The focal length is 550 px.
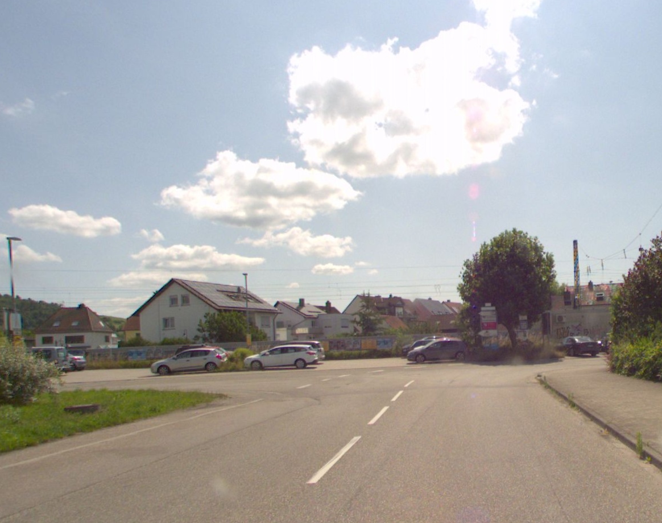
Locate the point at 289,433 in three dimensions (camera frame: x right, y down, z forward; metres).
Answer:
(-0.71, 3.15, 10.43)

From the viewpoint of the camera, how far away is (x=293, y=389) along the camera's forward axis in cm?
2199

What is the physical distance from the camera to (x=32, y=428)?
13198 millimetres

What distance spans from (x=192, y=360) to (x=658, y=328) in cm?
2817

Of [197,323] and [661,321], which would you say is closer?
[661,321]

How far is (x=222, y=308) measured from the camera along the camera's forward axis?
2808 inches

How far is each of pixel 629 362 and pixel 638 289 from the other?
134 inches

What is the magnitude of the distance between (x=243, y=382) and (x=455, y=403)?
57.4 feet

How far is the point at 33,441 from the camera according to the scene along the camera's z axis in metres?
12.2

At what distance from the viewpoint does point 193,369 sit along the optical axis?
1430 inches

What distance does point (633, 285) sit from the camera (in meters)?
17.9

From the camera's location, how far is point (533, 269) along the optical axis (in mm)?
36215

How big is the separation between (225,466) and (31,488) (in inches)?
90.9

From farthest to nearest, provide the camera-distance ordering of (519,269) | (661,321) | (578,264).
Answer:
1. (578,264)
2. (519,269)
3. (661,321)

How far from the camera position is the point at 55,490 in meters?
7.54

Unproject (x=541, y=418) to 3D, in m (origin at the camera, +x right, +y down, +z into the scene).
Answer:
(3.97, 2.89, 9.63)

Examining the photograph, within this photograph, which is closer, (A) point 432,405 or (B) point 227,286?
(A) point 432,405

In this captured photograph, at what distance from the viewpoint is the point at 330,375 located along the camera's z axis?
2932cm

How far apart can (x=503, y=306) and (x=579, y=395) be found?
2500 cm

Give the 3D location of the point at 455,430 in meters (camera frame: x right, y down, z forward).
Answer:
(2.09, 2.79, 8.90)

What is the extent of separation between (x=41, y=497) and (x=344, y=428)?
461cm

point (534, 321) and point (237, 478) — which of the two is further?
point (534, 321)

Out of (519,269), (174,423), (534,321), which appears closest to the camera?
(174,423)
